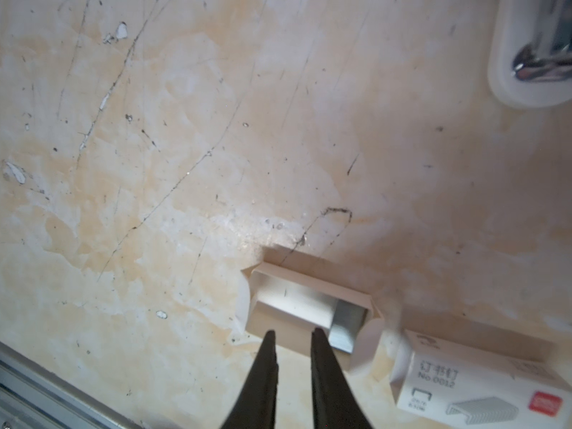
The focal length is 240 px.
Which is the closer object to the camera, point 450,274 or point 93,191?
point 450,274

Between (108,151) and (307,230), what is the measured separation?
11.5 cm

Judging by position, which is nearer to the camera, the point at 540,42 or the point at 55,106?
the point at 540,42

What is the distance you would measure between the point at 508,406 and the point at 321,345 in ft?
0.25

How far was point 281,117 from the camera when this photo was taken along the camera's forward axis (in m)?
0.10

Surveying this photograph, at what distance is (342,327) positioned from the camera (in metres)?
0.11

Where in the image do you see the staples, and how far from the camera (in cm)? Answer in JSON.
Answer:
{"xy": [347, 326], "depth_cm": 10.7}

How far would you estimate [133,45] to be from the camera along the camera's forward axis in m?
0.11

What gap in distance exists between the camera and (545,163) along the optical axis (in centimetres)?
7.9

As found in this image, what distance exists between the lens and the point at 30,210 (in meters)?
0.16

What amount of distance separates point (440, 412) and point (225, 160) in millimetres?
135

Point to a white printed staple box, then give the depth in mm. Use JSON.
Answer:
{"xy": [478, 382], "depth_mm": 89}

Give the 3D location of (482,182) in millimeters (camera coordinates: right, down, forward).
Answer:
(72, -11, 86)

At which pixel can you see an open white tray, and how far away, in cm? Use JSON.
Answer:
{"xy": [300, 297], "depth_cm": 11.1}

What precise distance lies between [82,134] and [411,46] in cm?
16.5

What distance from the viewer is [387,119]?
9.0 centimetres

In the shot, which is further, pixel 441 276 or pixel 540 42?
pixel 441 276

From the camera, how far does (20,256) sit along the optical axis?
17.9 centimetres

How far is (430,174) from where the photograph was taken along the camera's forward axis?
3.56 inches

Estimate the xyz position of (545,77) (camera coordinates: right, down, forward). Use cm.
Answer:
(7.6, -3.8, 6.8)
